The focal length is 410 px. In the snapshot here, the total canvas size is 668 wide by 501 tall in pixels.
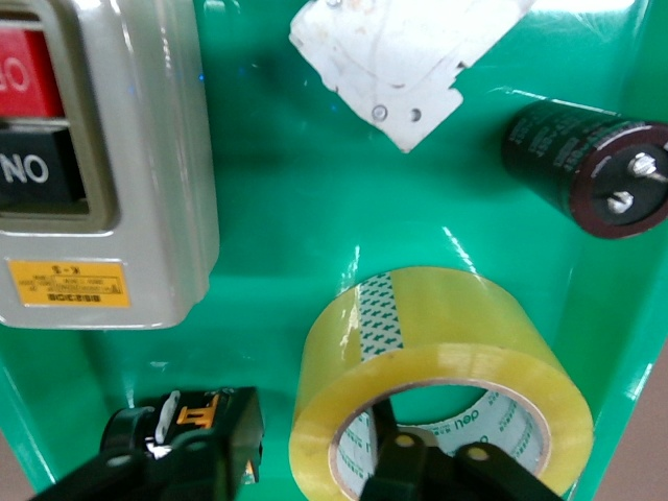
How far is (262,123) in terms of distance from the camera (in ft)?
0.461

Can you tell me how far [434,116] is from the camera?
10.6 centimetres

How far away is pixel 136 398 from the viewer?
0.200 m

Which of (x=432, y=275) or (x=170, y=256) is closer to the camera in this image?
(x=170, y=256)

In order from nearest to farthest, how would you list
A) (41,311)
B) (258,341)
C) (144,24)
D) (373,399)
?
(144,24), (41,311), (373,399), (258,341)

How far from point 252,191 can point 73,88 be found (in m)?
0.070

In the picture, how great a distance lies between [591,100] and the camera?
0.450ft

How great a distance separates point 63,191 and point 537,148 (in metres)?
0.129

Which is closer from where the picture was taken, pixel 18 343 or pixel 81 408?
pixel 18 343

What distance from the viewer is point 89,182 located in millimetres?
97

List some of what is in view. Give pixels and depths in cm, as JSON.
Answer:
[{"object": "black capacitor", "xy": [585, 168], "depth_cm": 9.9}, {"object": "grey switch box", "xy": [105, 168], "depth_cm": 9.7}]

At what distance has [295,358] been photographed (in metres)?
0.190

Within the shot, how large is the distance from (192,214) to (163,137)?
1.03 inches

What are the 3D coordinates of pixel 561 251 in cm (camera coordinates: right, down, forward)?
(9.1, -0.2, 16.3)

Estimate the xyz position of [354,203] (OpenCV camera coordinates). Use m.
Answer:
(0.006, -0.020, 0.154)

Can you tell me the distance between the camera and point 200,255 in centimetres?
13.1

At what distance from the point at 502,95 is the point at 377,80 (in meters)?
0.058

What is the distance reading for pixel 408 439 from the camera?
0.116 meters
